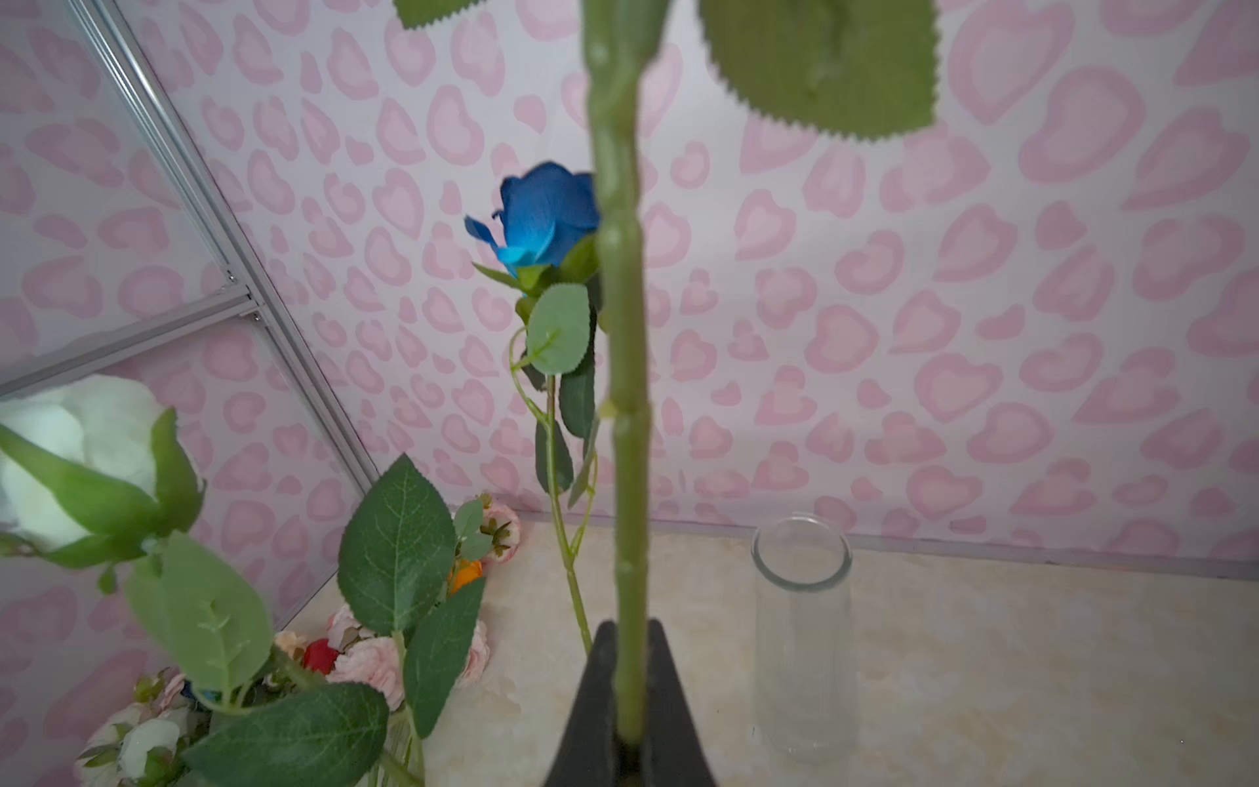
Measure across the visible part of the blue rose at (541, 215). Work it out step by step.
Actual span ≈ 3.7 cm
Edges: (505, 178), (572, 247)
Span in pixels = √((572 − 505)² + (247 − 178)²) = 96 px
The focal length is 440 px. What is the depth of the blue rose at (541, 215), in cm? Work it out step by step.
Depth = focal length × actual span / span in pixels = 440 × 3.7 / 96 = 17.0 cm
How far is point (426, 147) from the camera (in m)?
0.50
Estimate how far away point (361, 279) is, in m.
0.61
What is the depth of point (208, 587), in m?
0.14
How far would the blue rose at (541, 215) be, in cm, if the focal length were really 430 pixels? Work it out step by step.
Depth = focal length × actual span / span in pixels = 430 × 3.7 / 96 = 16.6 cm
